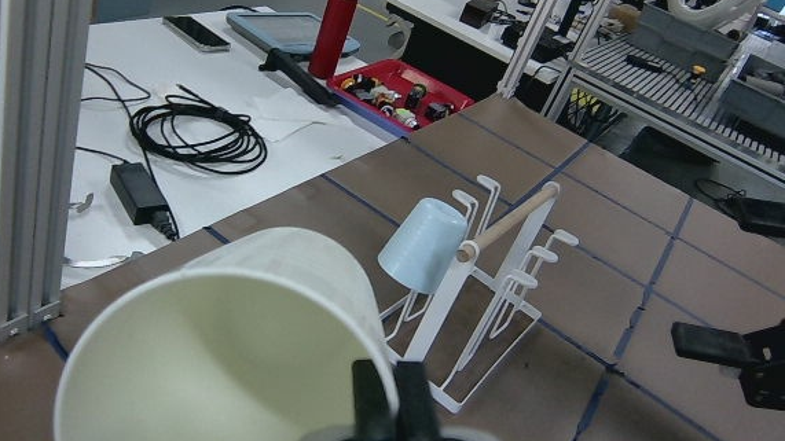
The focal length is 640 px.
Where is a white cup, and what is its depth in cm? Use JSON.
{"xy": [222, 360], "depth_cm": 20.9}
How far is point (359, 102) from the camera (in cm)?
142.6
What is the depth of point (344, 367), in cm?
20.4
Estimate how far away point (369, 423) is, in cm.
12.6
